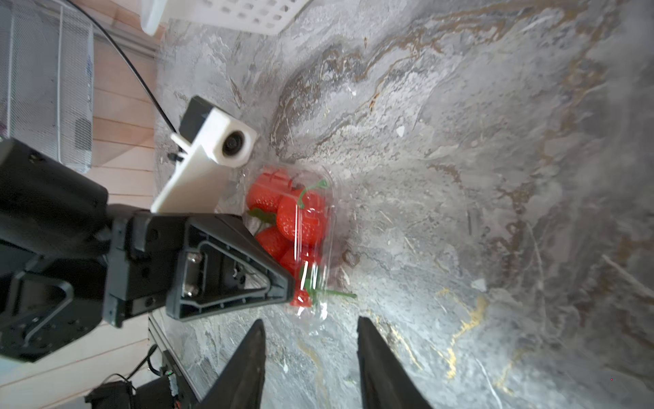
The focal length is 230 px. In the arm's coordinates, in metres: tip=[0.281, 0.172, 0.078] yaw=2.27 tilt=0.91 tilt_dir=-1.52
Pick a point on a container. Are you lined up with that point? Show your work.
Container: pixel (330, 198)
Where the gripper would land if it went straight down: (394, 292)
Offset right in the picture ≈ -0.052 m
Offset up in the picture ≈ 0.057 m
Picture right, in the arm's axes = (cos(yaw), sin(yaw)) = (cos(2.27), sin(2.27)) = (-0.644, 0.765)
Picture up, in the arm's axes = (-sin(yaw), cos(yaw)) = (-0.765, -0.644)
Move = offset right × picture right + offset up × picture up = -0.052 × (-0.644, 0.765) + 0.057 × (-0.765, -0.644) = (-0.010, -0.076) m
Goal = tip + move = (0.281, 0.172) + (-0.010, -0.076) = (0.271, 0.096) m
Length of the move = √((-0.010)² + (-0.076)²) = 0.077 m
Lined up (within 0.02 m)? 0.077 ≥ 0.02, so no
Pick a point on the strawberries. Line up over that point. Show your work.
Strawberries: pixel (300, 219)
Where the gripper would land if it went straight down: (394, 292)
Offset right in the picture ≈ -0.055 m
Offset up in the picture ≈ 0.041 m
Picture right, in the arm's axes = (cos(yaw), sin(yaw)) = (cos(2.27), sin(2.27)) = (-0.644, 0.765)
Picture up, in the arm's axes = (-sin(yaw), cos(yaw)) = (-0.765, -0.644)
Move = offset right × picture right + offset up × picture up = -0.055 × (-0.644, 0.765) + 0.041 × (-0.765, -0.644) = (0.004, -0.068) m
Goal = tip + move = (0.281, 0.172) + (0.004, -0.068) = (0.285, 0.104) m
Length of the move = √(0.004² + (-0.068)²) = 0.068 m
Lined up before moving (within 0.02 m)? 0.068 ≥ 0.02, so no
